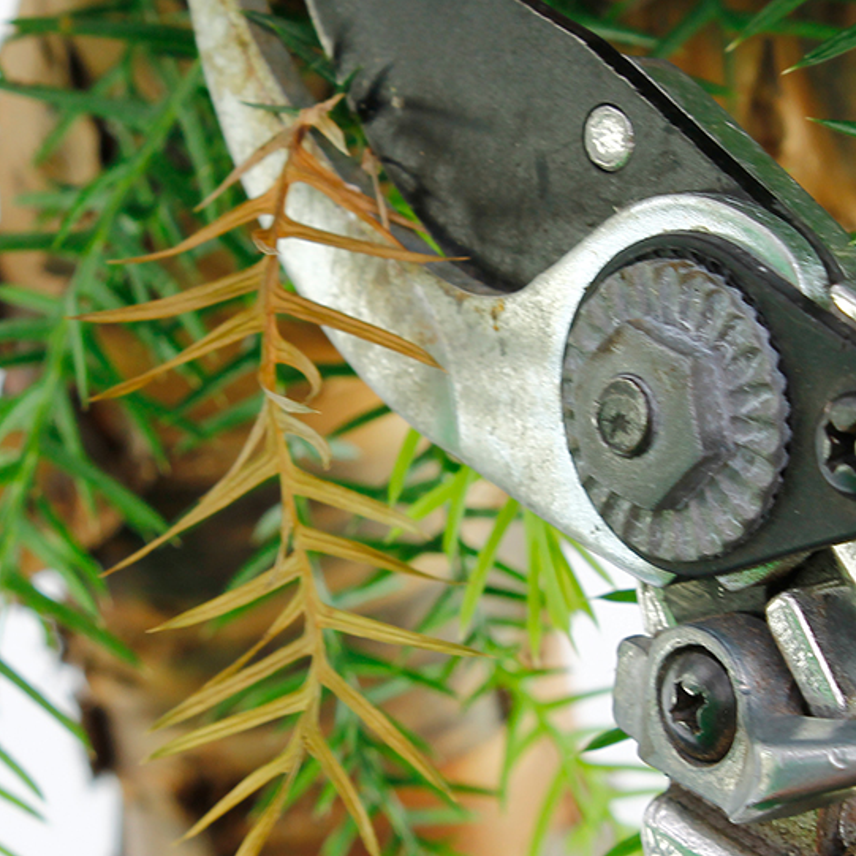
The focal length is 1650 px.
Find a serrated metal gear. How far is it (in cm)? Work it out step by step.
Pixel: (676, 410)
Opposite edges: (651, 258), (698, 559)
Apparent span = √((698 − 651)² + (559 − 258)²) = 305 px
True span ≈ 2.3 cm
Distance = focal length × true span / apparent span = 1650 × 2.3 / 305 = 12.4 cm
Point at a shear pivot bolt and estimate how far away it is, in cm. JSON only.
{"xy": [698, 704], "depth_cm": 12.4}
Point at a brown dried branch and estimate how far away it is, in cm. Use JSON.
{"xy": [293, 491], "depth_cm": 13.5}
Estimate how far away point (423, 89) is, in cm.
14.4
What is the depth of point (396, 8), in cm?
14.4
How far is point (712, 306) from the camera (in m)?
0.120
